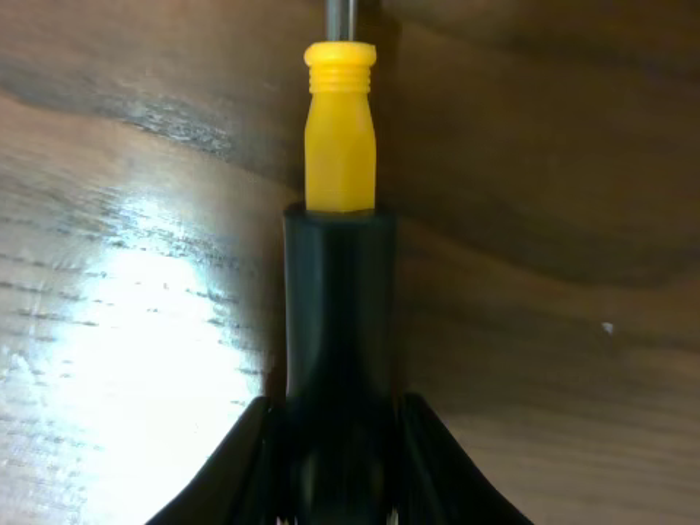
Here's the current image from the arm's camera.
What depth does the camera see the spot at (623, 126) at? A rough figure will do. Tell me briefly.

That's 3 inches.

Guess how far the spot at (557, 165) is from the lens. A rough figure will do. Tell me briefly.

The depth is 3 inches.

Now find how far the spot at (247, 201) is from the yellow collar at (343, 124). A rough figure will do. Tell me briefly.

Just about 1 inch.

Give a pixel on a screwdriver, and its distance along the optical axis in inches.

(339, 292), 3 inches

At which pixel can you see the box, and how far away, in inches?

No box in view, so I can't say.

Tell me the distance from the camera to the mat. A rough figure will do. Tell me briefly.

I can't spot any mat.

